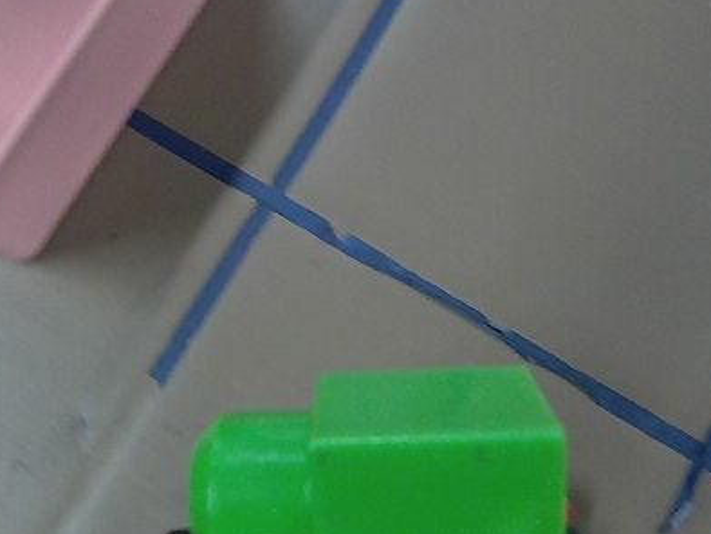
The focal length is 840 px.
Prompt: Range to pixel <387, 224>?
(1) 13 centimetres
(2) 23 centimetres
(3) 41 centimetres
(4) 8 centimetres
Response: (3) 41 centimetres

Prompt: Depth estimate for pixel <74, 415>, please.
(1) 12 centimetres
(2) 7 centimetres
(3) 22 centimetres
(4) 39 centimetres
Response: (4) 39 centimetres

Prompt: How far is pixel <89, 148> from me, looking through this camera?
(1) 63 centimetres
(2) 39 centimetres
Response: (2) 39 centimetres

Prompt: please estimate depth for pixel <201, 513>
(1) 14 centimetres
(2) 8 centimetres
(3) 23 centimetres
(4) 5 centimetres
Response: (1) 14 centimetres

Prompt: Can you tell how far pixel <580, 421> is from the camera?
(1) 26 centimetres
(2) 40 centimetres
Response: (2) 40 centimetres

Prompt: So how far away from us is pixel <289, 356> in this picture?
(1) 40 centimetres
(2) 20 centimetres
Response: (1) 40 centimetres

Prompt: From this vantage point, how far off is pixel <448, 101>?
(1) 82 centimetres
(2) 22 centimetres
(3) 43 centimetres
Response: (3) 43 centimetres

